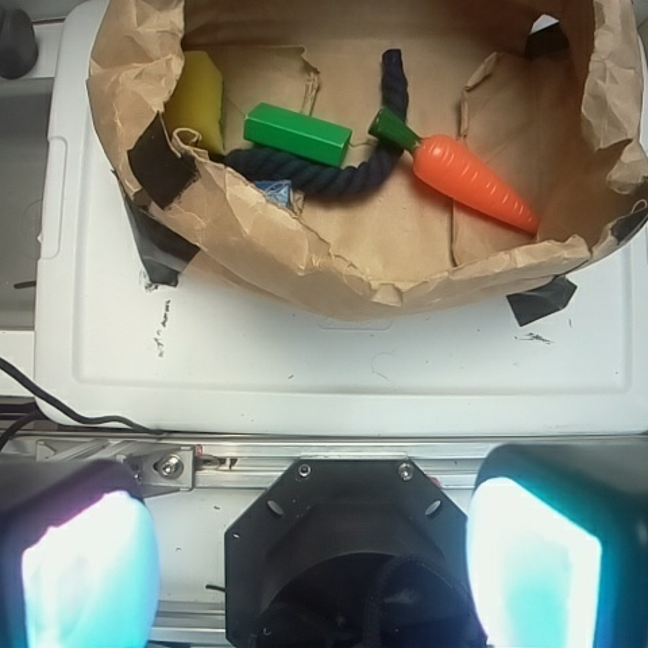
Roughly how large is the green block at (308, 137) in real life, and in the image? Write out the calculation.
Real size: about 6.2 cm
Endpoints: (245, 119), (346, 148)
Apparent size = sqrt((346 - 245)^2 + (148 - 119)^2) = 105 px
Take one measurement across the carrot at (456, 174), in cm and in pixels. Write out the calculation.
Real size: about 2.7 cm
Endpoints: (445, 193), (470, 151)
Apparent size = sqrt((470 - 445)^2 + (193 - 151)^2) = 49 px
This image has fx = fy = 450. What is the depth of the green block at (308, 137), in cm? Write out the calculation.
Distance from the camera = focal length * real size / apparent size = 450 * 6.2 / 105 = 26.6 cm
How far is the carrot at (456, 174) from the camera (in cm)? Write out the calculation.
Distance from the camera = focal length * real size / apparent size = 450 * 2.7 / 49 = 24.8 cm
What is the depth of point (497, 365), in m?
0.277
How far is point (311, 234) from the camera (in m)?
0.161
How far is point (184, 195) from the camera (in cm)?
16.9
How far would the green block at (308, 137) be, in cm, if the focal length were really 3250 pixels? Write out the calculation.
Distance from the camera = focal length * real size / apparent size = 3250 * 6.2 / 105 = 191.9 cm
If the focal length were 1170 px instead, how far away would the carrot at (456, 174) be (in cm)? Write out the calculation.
Distance from the camera = focal length * real size / apparent size = 1170 * 2.7 / 49 = 64.5 cm
